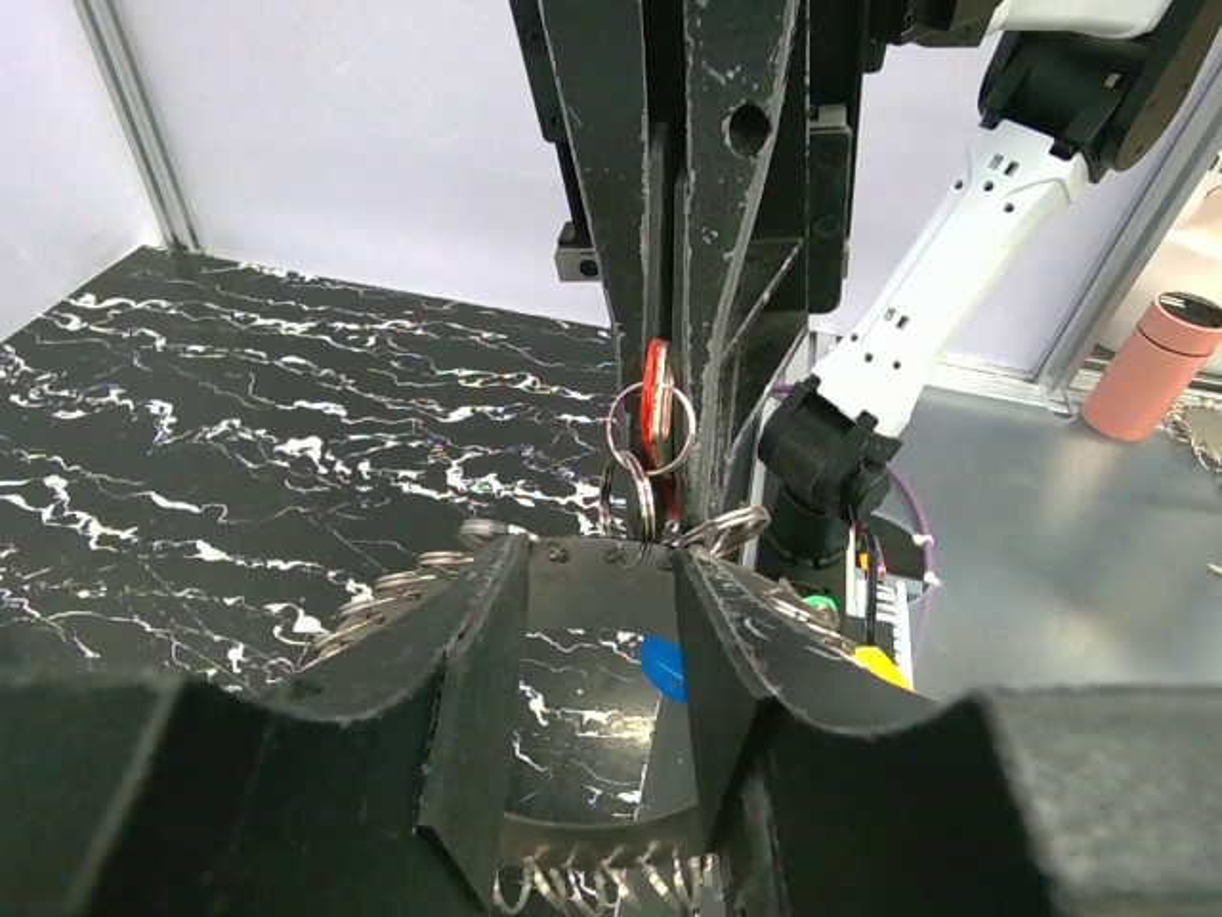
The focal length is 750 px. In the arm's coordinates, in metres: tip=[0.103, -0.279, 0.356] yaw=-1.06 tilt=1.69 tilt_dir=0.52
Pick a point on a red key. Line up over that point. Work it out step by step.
Red key: at (655, 405)
Going straight down, the gripper lands at: (602, 586)
Error right in the image ≈ 0.009 m
Error up in the image ≈ 0.016 m
Image right, in the arm's axes = (cos(yaw), sin(yaw)) = (cos(-1.06), sin(-1.06)) = (0.489, -0.872)
Image up, in the arm's axes = (-sin(yaw), cos(yaw)) = (0.872, 0.489)
Move = error right × image right + error up × image up = 0.009 × (0.489, -0.872) + 0.016 × (0.872, 0.489) = (0.018, 0.000) m
New position = tip + move = (0.103, -0.279) + (0.018, 0.000) = (0.121, -0.279) m
Distance to move = √(0.018² + 0.000²) = 0.018 m
Lined up before the move (within 0.02 m)? 0.018 < 0.02, so yes
